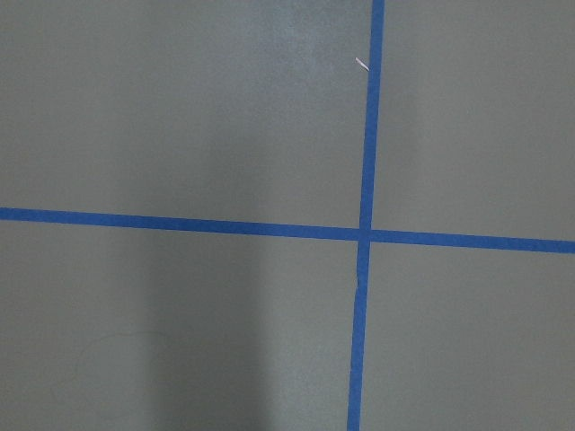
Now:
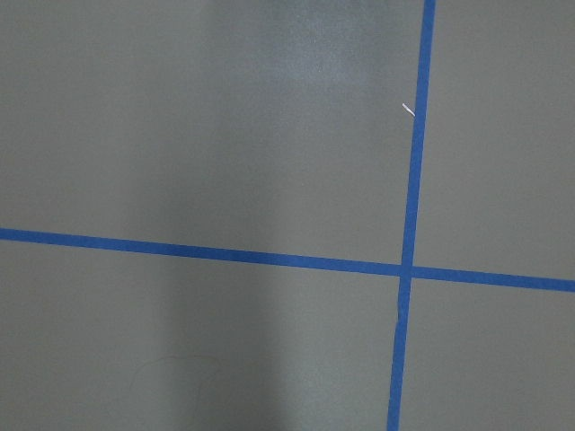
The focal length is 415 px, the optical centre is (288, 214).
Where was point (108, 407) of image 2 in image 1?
[54, 388]
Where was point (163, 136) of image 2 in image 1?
[103, 100]
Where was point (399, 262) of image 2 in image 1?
[357, 226]
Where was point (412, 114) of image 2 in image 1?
[367, 69]
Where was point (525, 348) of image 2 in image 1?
[492, 313]
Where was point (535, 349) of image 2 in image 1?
[503, 313]
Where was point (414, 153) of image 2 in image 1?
[370, 111]
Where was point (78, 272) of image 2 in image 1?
[19, 247]
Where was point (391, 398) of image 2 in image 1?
[352, 369]
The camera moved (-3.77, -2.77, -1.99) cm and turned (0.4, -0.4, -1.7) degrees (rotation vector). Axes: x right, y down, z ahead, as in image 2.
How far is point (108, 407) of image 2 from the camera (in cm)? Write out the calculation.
In image 1: (54, 388)
Lens distortion: small
Without the rotation = (54, 388) rotated by (-0.4, 0.4, 1.7) degrees = (52, 384)
Shift in x = 52 - 108 = -56 px
Pixels from centre = 52 - 288 = -236 px
Depth = (focal length * move right - pixels from centre * move ahead) / shift = (415 * (-3.77) - (-236) * (-1.99)) / (-56) = (-1564.55 - 469.64) / (-56) = -2034.19 / (-56) = 36.3 cm
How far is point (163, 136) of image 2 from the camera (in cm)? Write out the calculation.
In image 1: (103, 100)
Lens distortion: small
Without the rotation = (103, 100) rotated by (-0.4, 0.4, 1.7) degrees = (110, 98)
Shift in x = 110 - 163 = -53 px
Pixels from centre = 110 - 288 = -178 px
Depth = (focal length * move right - pixels from centre * move ahead) / shift = (415 * (-3.77) - (-178) * (-1.99)) / (-53) = (-1564.55 - 354.22) / (-53) = -1918.77 / (-53) = 36.2 cm
